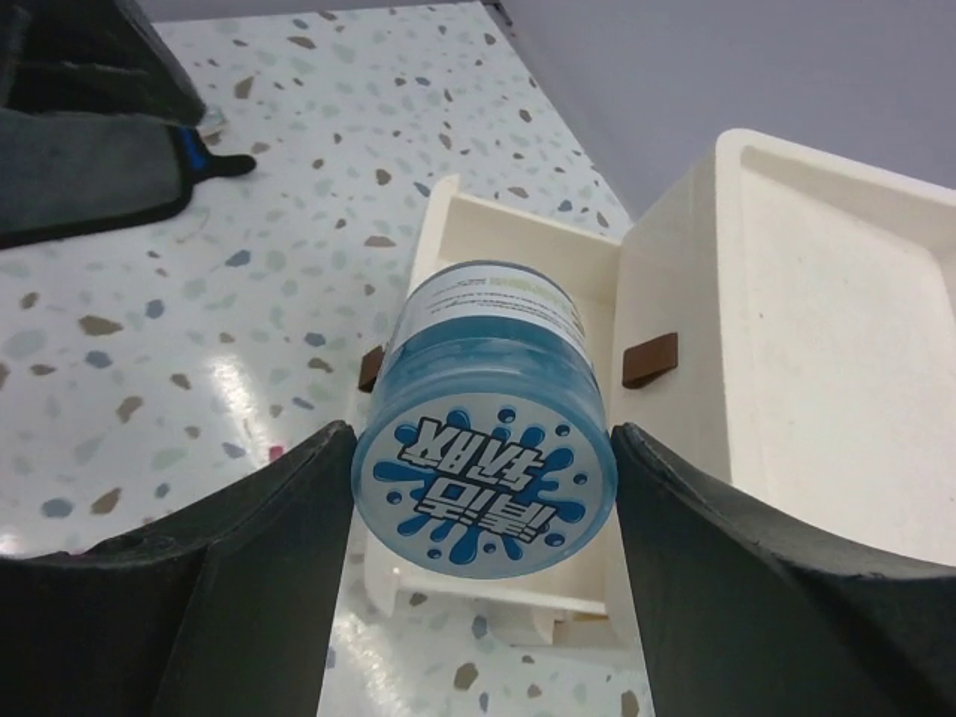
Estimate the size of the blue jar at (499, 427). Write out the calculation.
Actual span ~ 8.0 cm
Edge pixels: (455, 573), (545, 276)
Span in pixels = sqrt((545 - 455)**2 + (573 - 276)**2) = 310 px
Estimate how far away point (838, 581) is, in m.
0.05
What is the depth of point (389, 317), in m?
0.49
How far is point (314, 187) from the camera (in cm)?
51.4
